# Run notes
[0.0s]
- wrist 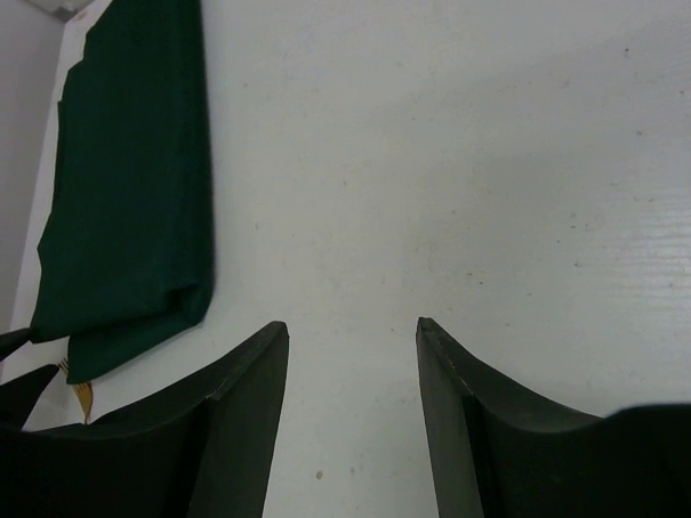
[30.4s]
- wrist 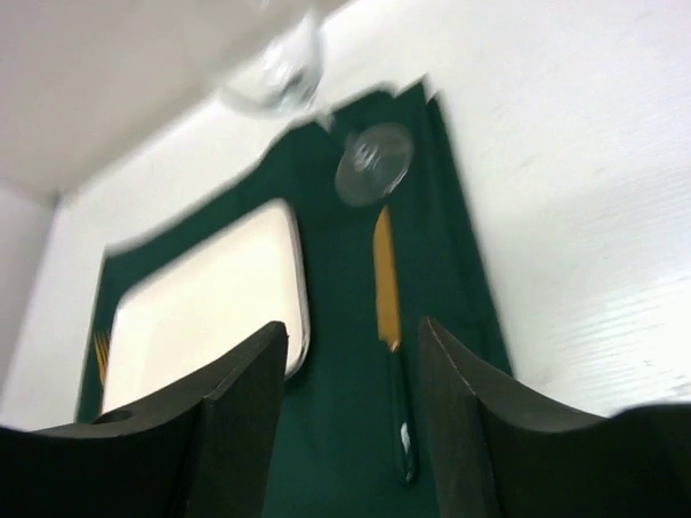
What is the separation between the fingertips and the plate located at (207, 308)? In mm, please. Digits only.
317

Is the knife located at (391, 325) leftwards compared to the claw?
No.

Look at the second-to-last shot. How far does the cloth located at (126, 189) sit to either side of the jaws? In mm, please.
208 left

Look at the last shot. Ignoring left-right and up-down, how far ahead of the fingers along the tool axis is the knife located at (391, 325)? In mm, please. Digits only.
92

